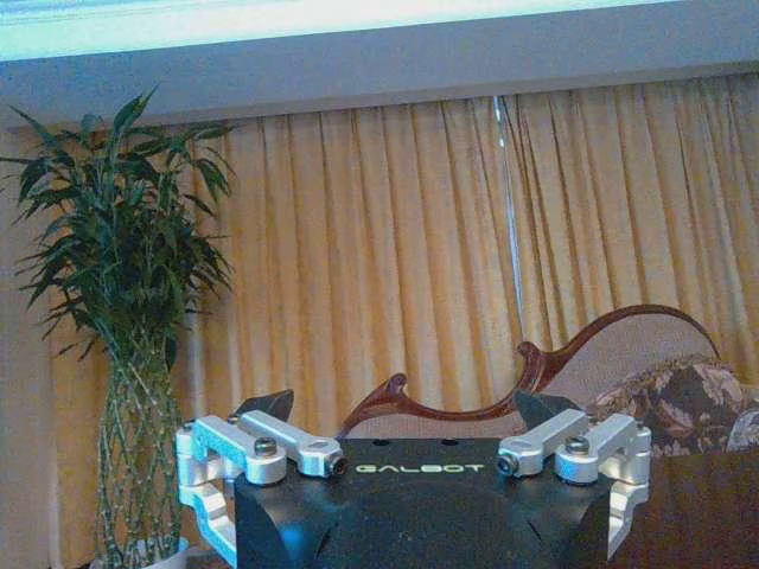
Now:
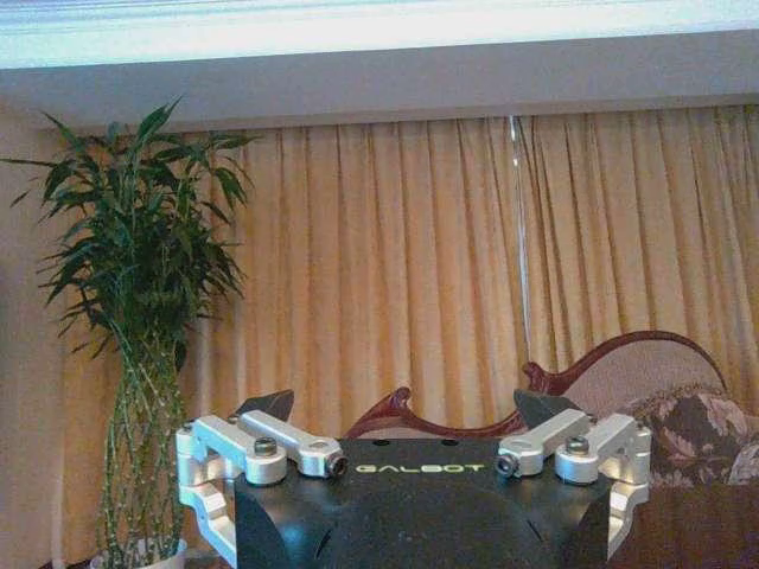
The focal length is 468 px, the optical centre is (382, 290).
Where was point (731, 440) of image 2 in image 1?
[727, 408]
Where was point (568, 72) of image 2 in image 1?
[551, 48]
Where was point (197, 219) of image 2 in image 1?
[180, 213]
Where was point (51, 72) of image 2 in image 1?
[19, 66]
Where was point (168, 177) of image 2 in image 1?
[148, 170]
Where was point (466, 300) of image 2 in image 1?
[458, 284]
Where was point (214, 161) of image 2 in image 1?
[194, 153]
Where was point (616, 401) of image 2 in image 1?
[612, 376]
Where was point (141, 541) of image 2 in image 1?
[141, 541]
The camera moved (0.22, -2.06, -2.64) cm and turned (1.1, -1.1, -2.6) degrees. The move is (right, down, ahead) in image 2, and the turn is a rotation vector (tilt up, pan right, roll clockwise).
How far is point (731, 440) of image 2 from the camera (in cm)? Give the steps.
In image 1: (727, 408)
Lens distortion: small
With the camera's turn undone = (727, 408) rotated by (-1.1, 1.1, 2.6) degrees = (737, 435)
Disparity in x = 737 − 731 = 6 px, too small to triangulate
Depth by eye ≈ 162.7 cm
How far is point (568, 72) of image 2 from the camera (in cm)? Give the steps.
In image 1: (551, 48)
Lens distortion: small
With the camera's turn undone = (551, 48) rotated by (-1.1, 1.1, 2.6) degrees = (570, 66)
Disparity in y = 66 − 72 = -6 px, too small to triangulate
Depth by eye ≈ 214.6 cm
